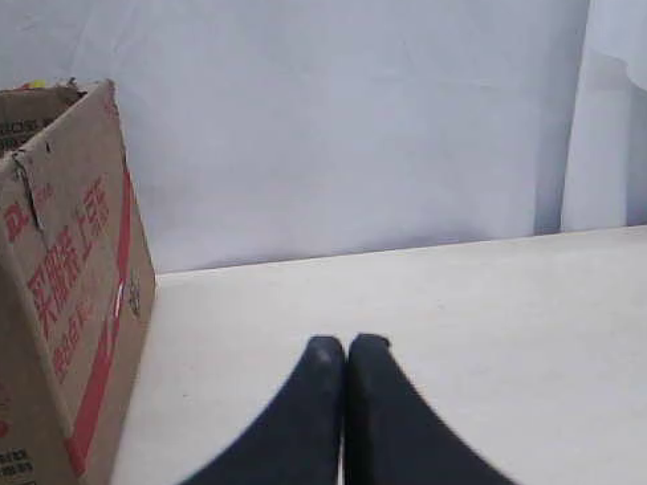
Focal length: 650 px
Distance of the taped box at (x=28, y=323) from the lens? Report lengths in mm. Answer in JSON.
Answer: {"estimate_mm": 304}
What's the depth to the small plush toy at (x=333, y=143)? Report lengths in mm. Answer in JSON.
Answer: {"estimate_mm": null}
